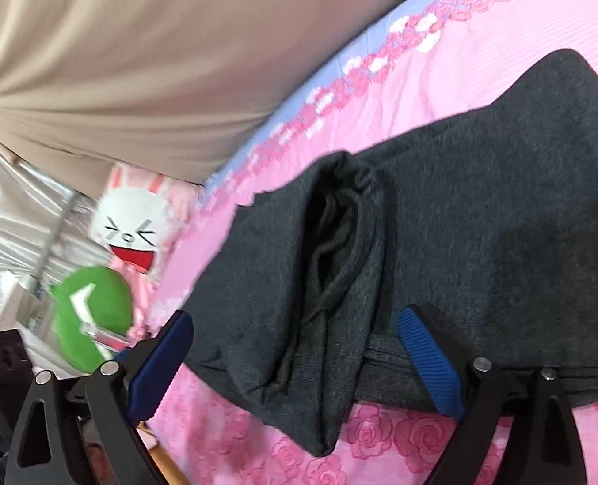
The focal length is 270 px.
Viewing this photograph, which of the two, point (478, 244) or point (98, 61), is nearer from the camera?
point (478, 244)

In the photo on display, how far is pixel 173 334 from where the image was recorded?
0.289ft

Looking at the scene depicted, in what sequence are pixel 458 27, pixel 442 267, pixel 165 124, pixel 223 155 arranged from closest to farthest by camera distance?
pixel 442 267 → pixel 458 27 → pixel 165 124 → pixel 223 155

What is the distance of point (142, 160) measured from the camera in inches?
28.18

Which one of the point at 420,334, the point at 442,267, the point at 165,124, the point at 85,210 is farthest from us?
the point at 85,210

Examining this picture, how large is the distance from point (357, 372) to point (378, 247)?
2.68 inches

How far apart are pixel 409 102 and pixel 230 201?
38.2 cm

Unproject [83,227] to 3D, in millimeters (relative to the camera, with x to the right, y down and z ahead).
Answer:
(-817, -50, 792)

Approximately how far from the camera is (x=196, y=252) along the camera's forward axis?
547 millimetres

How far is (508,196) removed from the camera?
9.8cm

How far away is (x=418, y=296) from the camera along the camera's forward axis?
0.121 metres

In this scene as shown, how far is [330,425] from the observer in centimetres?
11.8

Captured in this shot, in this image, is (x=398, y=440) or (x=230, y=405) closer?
(x=398, y=440)

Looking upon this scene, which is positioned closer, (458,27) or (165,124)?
(458,27)

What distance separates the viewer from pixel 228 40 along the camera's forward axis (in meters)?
0.345

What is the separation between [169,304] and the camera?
1.842ft

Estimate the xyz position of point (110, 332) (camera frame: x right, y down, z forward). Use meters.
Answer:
(-0.556, 0.275, 0.631)

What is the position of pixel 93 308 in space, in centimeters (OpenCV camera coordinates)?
(-63.9, 21.3, 65.3)

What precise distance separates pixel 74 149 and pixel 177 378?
813 millimetres

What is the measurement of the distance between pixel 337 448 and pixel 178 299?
1.553ft

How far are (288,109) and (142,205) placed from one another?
0.561 m

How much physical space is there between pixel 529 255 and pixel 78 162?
1103 mm

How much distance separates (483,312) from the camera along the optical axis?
0.092 meters
